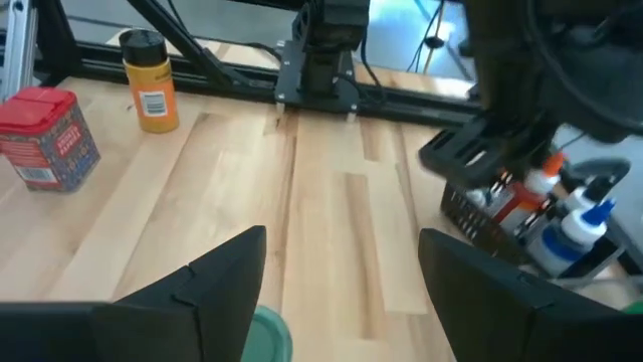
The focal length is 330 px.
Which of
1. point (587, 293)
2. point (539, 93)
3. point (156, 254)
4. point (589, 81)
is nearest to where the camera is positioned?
point (589, 81)

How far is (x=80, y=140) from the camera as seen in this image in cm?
32.9

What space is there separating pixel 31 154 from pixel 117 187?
0.075 metres

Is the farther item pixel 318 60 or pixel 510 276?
pixel 318 60

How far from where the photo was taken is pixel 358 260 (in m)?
0.324

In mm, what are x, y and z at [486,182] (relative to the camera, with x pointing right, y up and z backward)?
(116, 0, -226)

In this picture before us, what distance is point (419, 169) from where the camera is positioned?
44.0 cm

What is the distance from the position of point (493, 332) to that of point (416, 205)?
1.091 ft

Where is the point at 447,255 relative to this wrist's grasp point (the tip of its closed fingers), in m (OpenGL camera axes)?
(0.024, -0.001, 0.022)

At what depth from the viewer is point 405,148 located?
468 millimetres

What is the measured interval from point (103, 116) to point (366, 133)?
1.151ft

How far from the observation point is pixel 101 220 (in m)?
0.310

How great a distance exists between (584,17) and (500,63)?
0.181 ft

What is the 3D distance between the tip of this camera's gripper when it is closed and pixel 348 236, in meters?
0.238

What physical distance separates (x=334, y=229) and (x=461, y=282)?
268 millimetres

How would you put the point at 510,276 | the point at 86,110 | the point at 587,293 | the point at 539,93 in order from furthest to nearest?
the point at 86,110 → the point at 587,293 → the point at 539,93 → the point at 510,276

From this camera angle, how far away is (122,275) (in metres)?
0.276

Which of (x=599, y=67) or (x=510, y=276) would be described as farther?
(x=599, y=67)

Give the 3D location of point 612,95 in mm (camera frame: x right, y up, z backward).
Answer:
(164, 49, -181)

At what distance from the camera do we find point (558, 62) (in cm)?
19.0

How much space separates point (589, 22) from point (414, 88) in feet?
1.445

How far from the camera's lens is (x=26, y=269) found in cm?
26.7

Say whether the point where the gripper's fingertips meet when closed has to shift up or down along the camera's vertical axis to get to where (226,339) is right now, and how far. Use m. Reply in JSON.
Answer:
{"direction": "down", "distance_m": 0.017}

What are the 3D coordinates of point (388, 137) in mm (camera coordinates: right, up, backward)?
(102, 67, -482)

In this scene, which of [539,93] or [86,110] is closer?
[539,93]

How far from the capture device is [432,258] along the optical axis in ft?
0.315

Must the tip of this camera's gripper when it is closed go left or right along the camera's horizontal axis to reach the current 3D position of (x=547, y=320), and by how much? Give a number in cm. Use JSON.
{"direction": "right", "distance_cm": 2.8}
